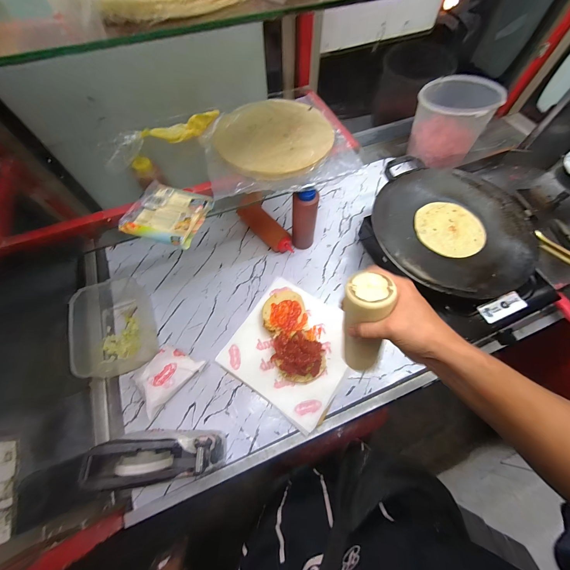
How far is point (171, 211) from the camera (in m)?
0.372
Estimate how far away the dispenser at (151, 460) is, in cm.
43.3
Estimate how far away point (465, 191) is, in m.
0.530
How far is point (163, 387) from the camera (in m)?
0.498
